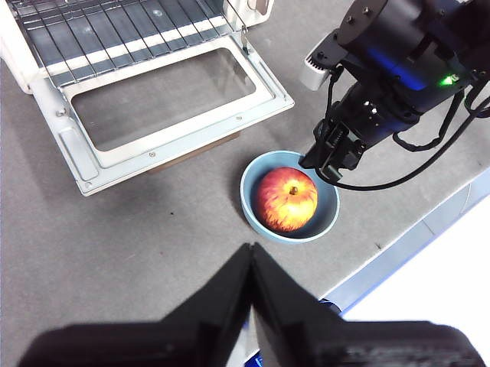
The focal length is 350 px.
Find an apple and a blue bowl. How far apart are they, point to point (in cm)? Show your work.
Apple: at (286, 200), depth: about 39.5 cm
Blue bowl: at (324, 218), depth: about 41.8 cm
Difference across the image: about 5.2 cm
Depth difference = 41.8 - 39.5 = 2.3 cm
Straight-line distance = sqrt(difference across the image^2 + depth difference^2) = sqrt(5.2^2 + 2.3^2) = 5.7 cm
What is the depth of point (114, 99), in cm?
47.5
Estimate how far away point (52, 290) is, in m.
0.366
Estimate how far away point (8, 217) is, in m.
0.387
